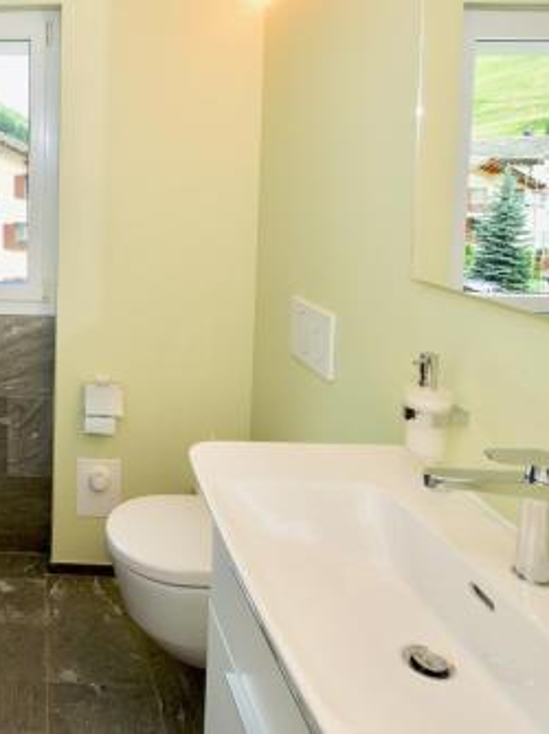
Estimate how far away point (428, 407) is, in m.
1.433
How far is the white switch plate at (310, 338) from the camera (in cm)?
226.6
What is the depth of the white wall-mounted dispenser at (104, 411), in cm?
296.3
